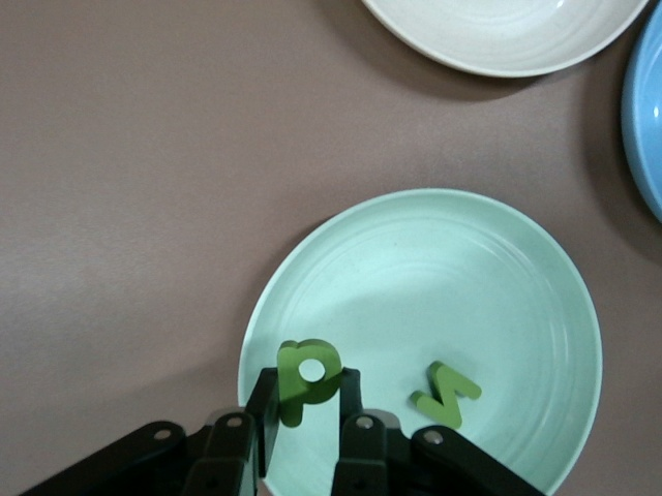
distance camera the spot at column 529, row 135 23.8 cm
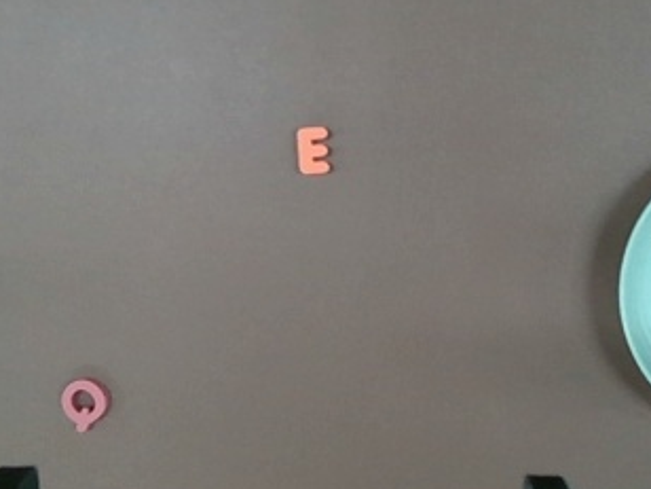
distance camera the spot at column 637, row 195 54.8 cm
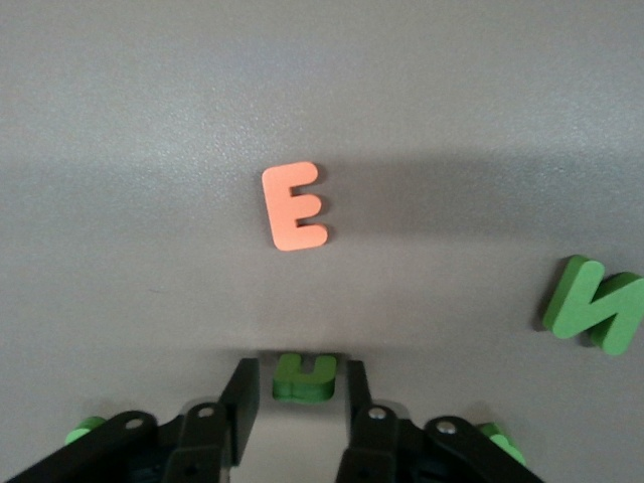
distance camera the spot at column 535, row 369 15.9 cm
